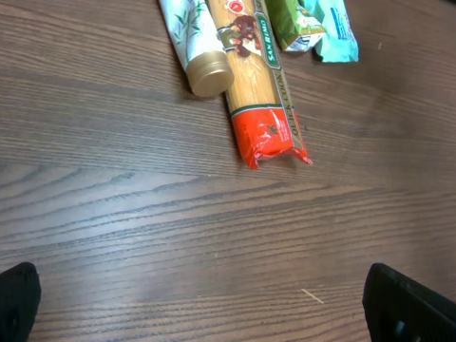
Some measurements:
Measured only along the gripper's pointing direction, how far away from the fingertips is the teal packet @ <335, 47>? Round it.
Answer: 40 centimeters
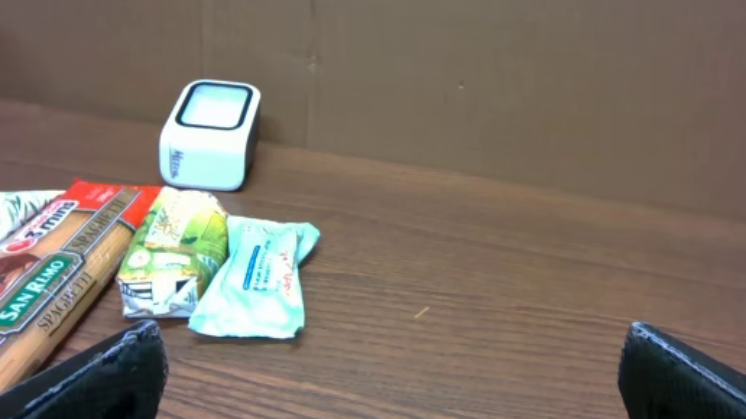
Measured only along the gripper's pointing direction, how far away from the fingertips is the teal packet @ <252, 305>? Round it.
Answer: 19 centimeters
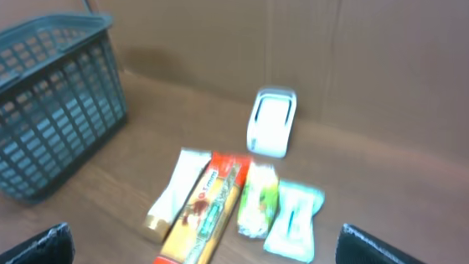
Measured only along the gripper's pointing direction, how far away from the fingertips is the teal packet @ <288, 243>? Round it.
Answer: 26 centimeters
